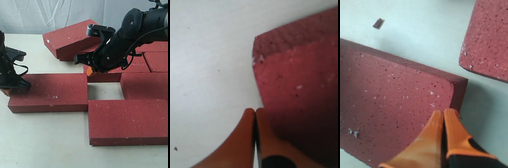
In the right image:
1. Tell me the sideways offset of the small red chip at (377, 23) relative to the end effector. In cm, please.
left by 10.1
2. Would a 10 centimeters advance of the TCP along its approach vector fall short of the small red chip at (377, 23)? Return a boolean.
true
